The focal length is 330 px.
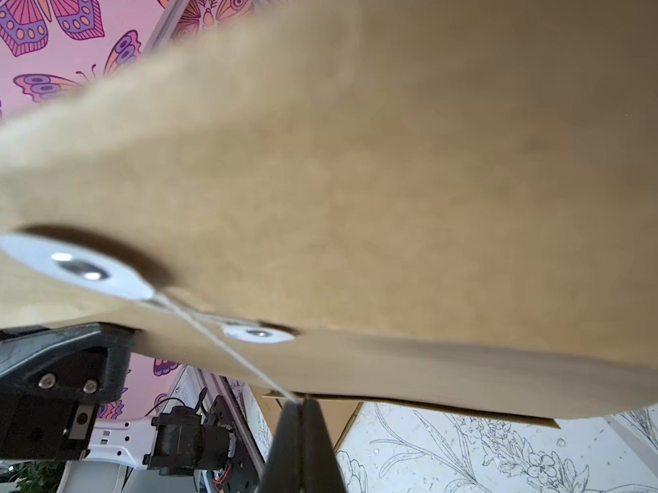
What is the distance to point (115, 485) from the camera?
81.2 cm

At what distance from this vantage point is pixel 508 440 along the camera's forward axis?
0.335 metres

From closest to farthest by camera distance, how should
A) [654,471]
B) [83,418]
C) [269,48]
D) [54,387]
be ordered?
[269,48]
[54,387]
[83,418]
[654,471]

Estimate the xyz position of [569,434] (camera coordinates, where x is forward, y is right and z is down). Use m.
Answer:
(0.309, 0.205, 0.150)

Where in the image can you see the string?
(225, 347)

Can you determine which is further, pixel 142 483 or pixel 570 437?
pixel 142 483

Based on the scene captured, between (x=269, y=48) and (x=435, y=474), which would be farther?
(x=435, y=474)

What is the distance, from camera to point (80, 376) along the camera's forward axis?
17.0 cm

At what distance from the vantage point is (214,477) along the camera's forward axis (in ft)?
1.887

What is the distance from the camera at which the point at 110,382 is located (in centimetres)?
17.5

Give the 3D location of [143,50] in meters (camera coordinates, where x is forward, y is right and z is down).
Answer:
(0.613, -0.373, -0.368)

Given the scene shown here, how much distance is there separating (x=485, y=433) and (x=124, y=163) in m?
0.401

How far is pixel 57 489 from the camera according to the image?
71.5 centimetres

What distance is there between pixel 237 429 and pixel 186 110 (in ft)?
2.202

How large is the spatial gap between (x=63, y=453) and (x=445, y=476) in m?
0.342

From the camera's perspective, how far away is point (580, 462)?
0.979 ft

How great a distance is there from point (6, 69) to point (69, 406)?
64.9 centimetres

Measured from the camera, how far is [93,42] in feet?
1.862
